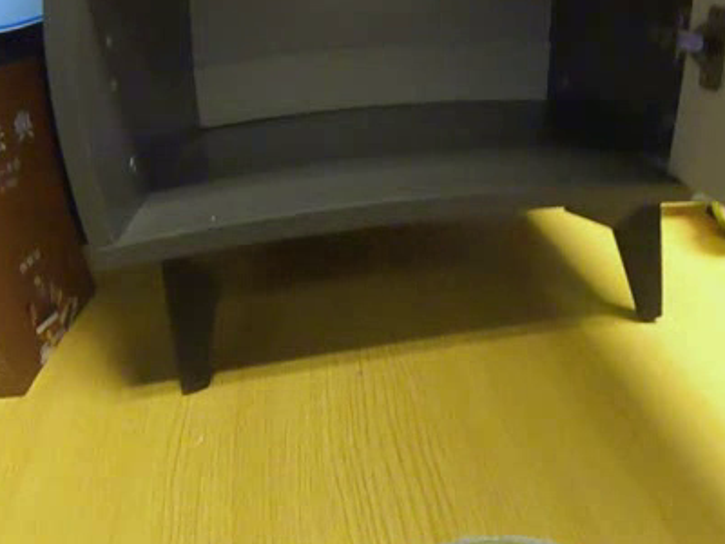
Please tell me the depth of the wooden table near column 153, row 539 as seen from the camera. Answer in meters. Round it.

0.27 m

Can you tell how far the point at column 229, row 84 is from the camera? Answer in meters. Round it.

0.54 m

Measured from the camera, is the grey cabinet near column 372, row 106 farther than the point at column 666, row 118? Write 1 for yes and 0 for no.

1

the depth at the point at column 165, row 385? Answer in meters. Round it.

0.40 m

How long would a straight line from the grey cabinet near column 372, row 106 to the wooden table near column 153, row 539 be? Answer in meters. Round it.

0.47 m

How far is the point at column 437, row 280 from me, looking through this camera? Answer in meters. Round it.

0.47 m

